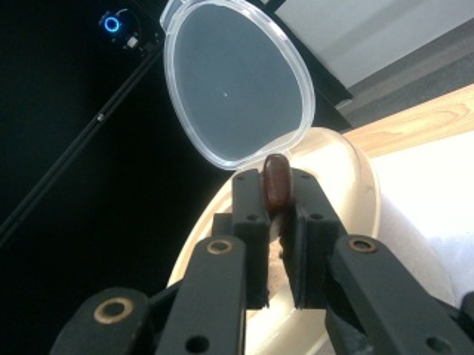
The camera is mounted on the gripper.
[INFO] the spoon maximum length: 0.019 meters
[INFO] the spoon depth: 0.092 meters
